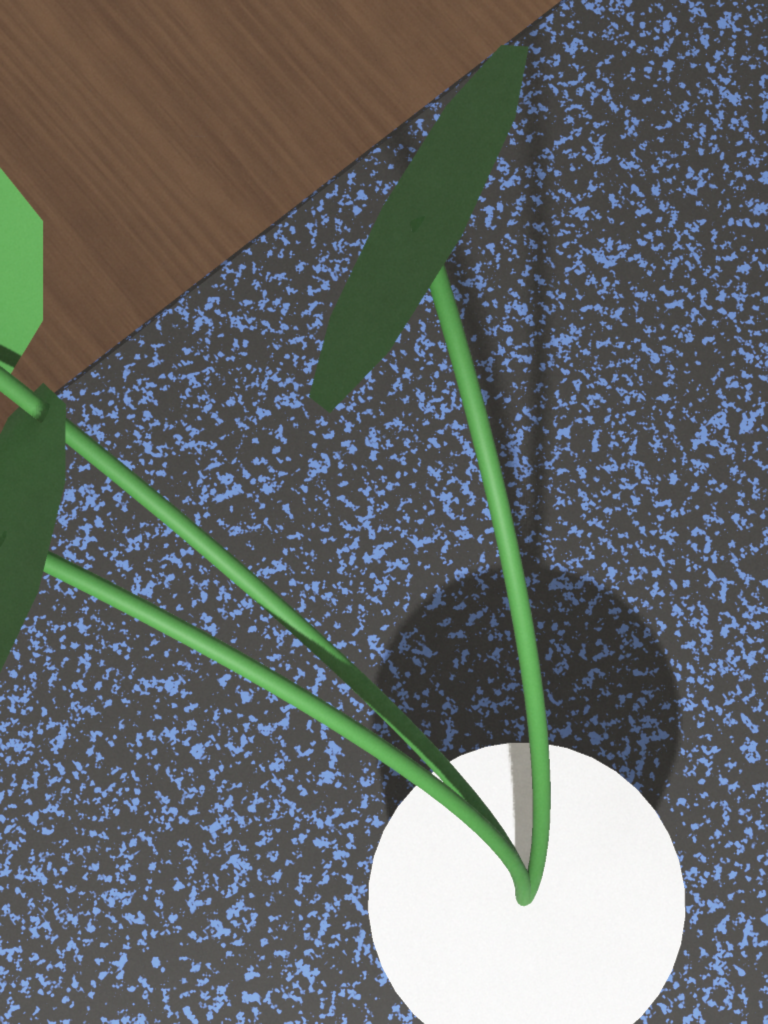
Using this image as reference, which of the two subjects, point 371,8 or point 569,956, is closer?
point 569,956

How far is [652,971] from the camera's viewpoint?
22.26 inches

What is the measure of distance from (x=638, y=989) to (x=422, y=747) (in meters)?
0.138

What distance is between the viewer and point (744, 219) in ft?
2.284

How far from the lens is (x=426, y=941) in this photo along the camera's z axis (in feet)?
1.858

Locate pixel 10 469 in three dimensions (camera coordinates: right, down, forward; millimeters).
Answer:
(-73, -8, 433)

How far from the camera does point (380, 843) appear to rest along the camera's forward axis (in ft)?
1.878

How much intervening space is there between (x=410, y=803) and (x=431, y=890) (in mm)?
23

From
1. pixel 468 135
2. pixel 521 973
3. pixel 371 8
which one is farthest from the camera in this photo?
pixel 371 8

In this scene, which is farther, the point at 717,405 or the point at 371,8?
the point at 371,8

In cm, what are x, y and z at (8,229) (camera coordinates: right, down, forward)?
(-7.0, -5.3, 41.2)

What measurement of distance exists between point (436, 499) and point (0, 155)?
751 millimetres

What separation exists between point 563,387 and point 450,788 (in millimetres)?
246

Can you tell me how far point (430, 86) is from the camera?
1363mm

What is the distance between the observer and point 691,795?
2.135ft

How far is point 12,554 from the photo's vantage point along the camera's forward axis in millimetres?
404

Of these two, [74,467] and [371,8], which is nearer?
[74,467]

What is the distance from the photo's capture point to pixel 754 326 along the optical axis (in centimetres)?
68.7

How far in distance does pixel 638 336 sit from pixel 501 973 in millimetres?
217

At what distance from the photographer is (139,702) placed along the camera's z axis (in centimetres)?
65.5

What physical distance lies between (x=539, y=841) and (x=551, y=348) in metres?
0.225

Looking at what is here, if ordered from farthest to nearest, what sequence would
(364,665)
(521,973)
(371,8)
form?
(371,8), (364,665), (521,973)

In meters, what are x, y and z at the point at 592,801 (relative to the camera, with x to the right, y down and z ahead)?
(0.054, 0.076, 0.576)
